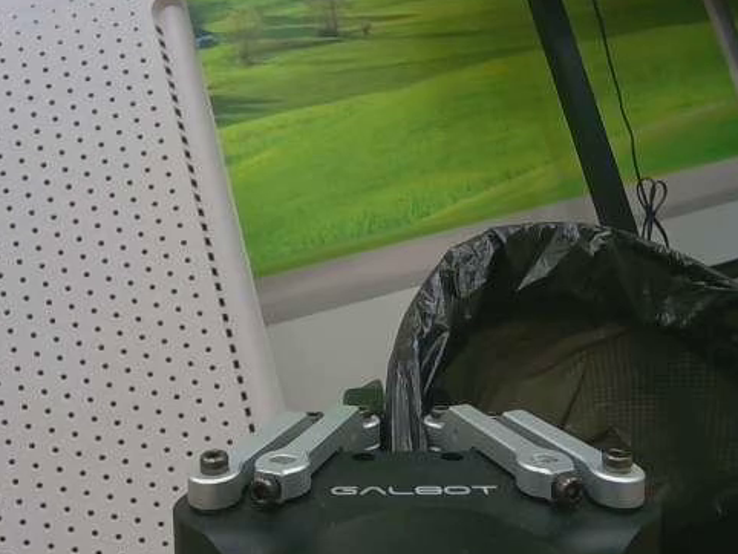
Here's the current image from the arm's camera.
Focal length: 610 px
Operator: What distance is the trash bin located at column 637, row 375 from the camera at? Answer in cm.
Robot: Looks like 28.5 cm.
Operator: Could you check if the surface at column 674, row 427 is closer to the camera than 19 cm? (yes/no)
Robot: no
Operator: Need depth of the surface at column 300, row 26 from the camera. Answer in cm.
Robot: 111.6 cm.
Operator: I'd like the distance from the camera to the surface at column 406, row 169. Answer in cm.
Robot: About 110.5 cm.
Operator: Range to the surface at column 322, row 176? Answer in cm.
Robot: That's 108.3 cm.
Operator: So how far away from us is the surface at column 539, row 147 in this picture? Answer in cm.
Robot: It's about 114.3 cm away.
